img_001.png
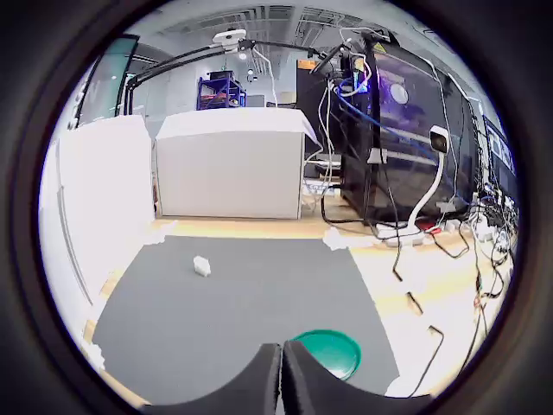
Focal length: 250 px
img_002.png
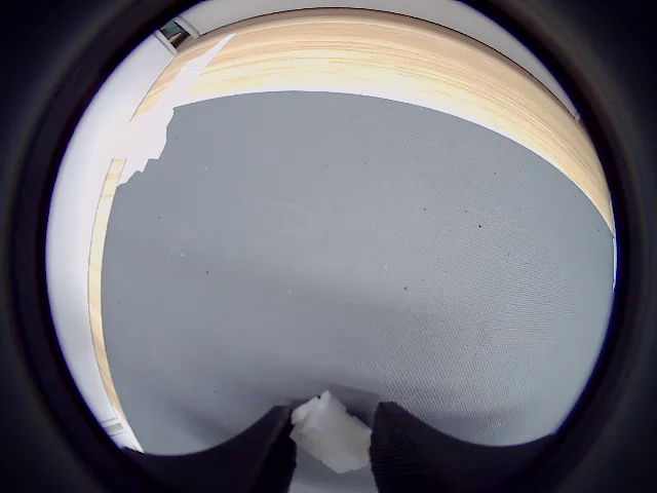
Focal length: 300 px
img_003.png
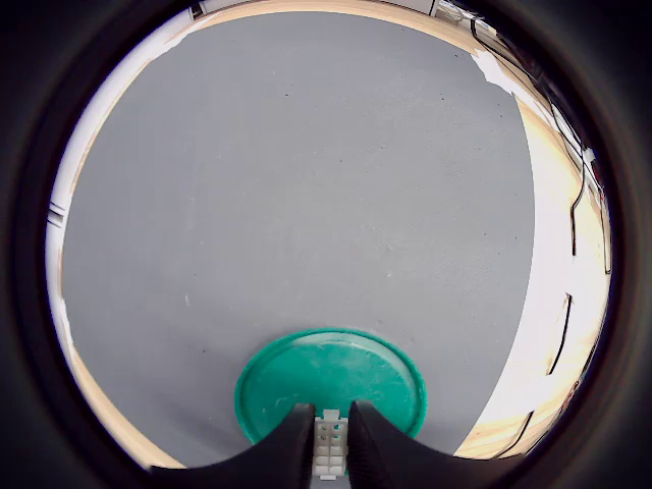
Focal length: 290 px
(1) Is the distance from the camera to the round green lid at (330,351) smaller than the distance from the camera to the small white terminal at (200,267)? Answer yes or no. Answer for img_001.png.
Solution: Yes.
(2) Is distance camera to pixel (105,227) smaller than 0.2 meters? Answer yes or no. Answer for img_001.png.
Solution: No.
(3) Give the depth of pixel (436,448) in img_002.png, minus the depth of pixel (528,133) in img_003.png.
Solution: -0.09 meters.
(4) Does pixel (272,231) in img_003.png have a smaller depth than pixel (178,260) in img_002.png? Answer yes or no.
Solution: No.
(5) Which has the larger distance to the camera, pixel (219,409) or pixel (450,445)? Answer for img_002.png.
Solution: Pixel (219,409).
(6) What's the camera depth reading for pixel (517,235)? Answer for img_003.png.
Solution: About 0.12 meters.
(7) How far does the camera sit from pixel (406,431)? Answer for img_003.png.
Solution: About 0.10 meters.
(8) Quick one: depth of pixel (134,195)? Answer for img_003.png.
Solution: About 0.13 meters.
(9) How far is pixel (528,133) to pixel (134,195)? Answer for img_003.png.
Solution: About 0.27 meters.
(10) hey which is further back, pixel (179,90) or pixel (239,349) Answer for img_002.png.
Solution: Pixel (179,90).
